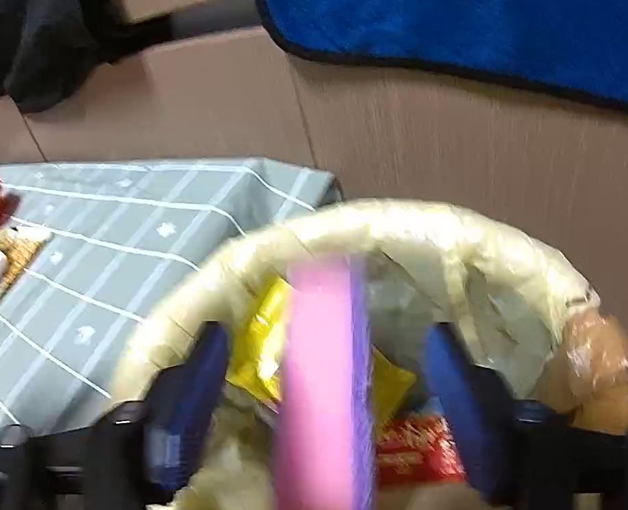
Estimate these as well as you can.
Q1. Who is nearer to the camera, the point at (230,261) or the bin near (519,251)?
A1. the bin near (519,251)

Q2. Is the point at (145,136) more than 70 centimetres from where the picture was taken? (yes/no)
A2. No

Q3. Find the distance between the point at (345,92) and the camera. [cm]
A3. Looks like 25.9 centimetres.

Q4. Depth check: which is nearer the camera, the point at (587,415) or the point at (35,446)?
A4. The point at (35,446).

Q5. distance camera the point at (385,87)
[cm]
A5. Approximately 24.4 centimetres.

